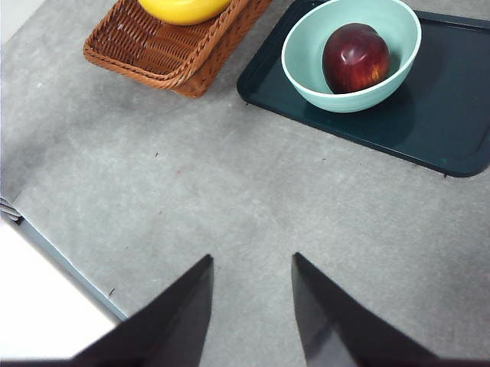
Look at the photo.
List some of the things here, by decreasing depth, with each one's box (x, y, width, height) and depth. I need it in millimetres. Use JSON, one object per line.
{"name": "brown wicker basket", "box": [83, 0, 188, 97], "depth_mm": 485}
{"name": "mint green bowl", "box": [282, 0, 140, 112], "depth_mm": 318}
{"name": "black tray", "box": [237, 0, 253, 177], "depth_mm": 311}
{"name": "dark red apple", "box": [322, 23, 68, 70], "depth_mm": 301}

